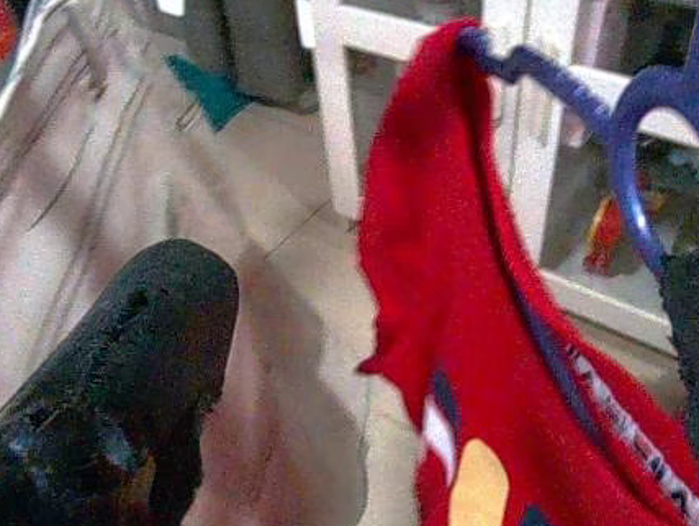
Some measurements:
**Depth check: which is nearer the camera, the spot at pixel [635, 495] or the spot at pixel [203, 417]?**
The spot at pixel [203, 417] is closer to the camera.

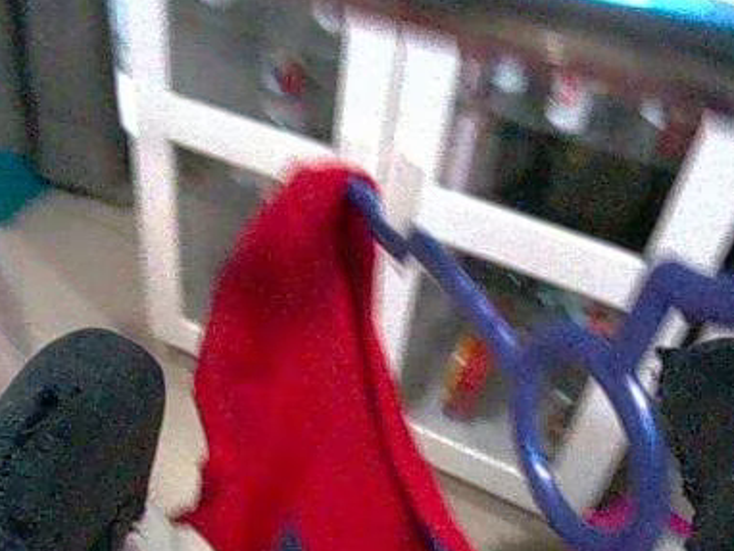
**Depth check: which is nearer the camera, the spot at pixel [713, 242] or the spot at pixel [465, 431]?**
The spot at pixel [713, 242] is closer to the camera.

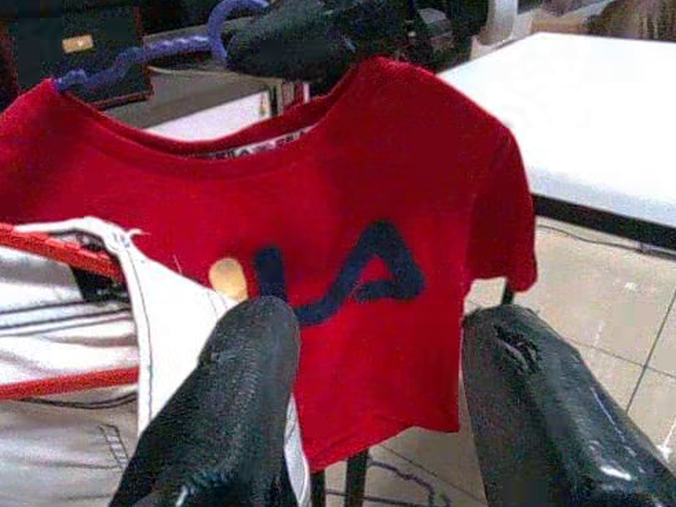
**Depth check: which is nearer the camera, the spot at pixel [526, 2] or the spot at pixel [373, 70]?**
The spot at pixel [526, 2] is closer to the camera.

